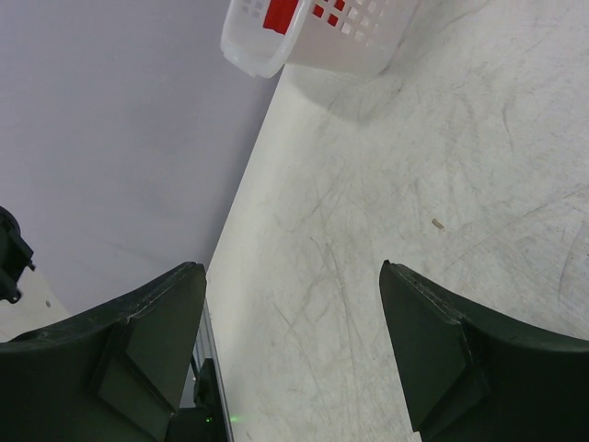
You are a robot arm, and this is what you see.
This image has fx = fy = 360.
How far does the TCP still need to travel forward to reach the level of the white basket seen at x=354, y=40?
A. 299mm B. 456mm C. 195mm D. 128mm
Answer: C. 195mm
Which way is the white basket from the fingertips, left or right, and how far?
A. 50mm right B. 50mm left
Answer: A. 50mm right
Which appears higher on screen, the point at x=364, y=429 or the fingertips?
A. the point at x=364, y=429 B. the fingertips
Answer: B. the fingertips
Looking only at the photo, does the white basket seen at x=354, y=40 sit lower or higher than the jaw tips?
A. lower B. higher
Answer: B. higher
